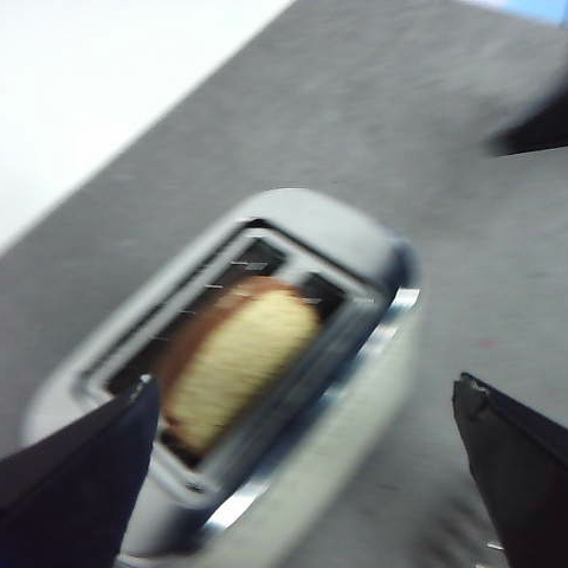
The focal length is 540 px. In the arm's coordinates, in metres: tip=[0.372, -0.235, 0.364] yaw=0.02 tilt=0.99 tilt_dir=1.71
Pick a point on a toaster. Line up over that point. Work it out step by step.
Toaster: at (378, 356)
Spot straight below the gripper: below the picture
Offset right in the picture ≈ 0.011 m
Offset up in the picture ≈ 0.101 m
Picture right, in the arm's axes = (cos(yaw), sin(yaw)) = (cos(0.02), sin(0.02)) = (1.000, 0.020)
Picture up, in the arm's axes = (-sin(yaw), cos(yaw)) = (-0.020, 1.000)
Move = offset right * picture right + offset up * picture up = 0.011 * (1.000, 0.020) + 0.101 * (-0.020, 1.000) = (0.009, 0.101) m
Target = tip + move = (0.372, -0.235) + (0.009, 0.101) = (0.381, -0.134) m
Distance to move = sqrt(0.009^2 + 0.101^2) = 0.101 m
Lined up to begin with (within 0.02 m)? 0.101 >= 0.02, so no
